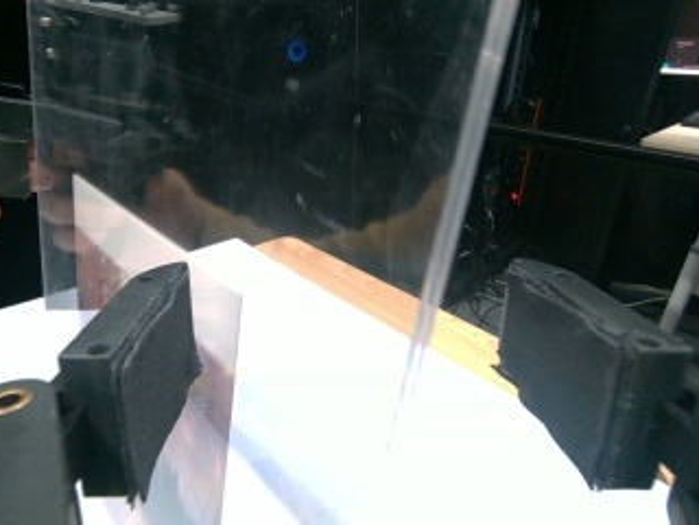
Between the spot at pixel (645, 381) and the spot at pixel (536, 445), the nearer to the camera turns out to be the spot at pixel (645, 381).
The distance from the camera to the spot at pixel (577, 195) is 172.6cm.
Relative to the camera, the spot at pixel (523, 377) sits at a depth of 9.6cm.
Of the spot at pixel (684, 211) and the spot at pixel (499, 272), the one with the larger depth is the spot at pixel (499, 272).
